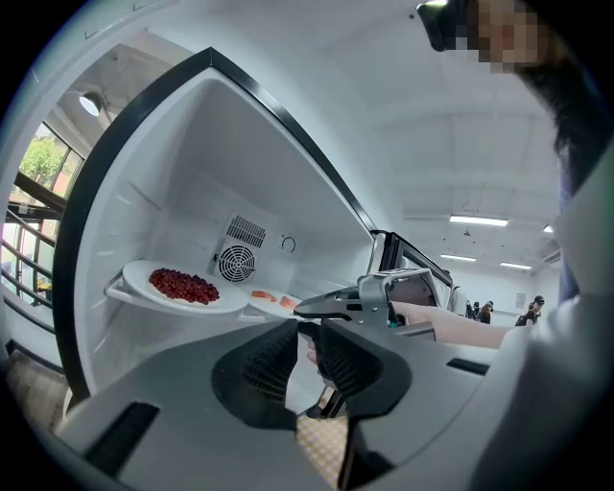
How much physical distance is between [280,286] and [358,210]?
0.293 meters

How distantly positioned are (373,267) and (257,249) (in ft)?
0.902

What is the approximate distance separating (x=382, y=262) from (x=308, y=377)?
33.3 centimetres

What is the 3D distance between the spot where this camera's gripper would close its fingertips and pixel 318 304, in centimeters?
9.1

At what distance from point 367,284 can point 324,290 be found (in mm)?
213

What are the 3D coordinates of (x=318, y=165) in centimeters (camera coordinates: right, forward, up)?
(1.2, 15.6, 9.7)

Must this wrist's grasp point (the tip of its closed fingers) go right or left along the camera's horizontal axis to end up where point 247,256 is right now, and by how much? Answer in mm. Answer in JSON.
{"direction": "left", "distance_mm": 152}

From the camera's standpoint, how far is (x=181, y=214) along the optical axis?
214mm

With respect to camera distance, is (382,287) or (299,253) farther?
(299,253)

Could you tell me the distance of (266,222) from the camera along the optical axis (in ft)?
1.140

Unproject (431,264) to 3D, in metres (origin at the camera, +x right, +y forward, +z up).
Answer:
(0.356, 0.349, -0.046)

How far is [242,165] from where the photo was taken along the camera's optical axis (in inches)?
6.64

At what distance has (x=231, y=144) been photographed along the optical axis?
13.0cm

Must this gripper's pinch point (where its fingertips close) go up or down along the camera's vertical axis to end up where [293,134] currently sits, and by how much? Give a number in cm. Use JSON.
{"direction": "up", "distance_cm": 16.7}

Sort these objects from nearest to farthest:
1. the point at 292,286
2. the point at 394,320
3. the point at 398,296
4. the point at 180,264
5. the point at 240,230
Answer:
1. the point at 394,320
2. the point at 398,296
3. the point at 180,264
4. the point at 240,230
5. the point at 292,286

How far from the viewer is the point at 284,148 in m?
0.132

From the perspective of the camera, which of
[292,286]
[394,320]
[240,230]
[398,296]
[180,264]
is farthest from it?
[292,286]

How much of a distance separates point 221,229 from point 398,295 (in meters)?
0.338

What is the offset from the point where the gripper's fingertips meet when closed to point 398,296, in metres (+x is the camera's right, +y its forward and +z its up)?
(0.112, 0.062, -0.012)

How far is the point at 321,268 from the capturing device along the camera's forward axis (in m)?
0.383

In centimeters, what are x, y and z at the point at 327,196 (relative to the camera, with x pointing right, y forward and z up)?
(2.6, 19.9, 7.5)

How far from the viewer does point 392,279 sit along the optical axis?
0.155m

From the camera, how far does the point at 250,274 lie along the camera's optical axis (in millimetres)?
337

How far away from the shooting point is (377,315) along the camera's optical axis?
13.0 centimetres

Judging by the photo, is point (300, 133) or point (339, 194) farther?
point (339, 194)
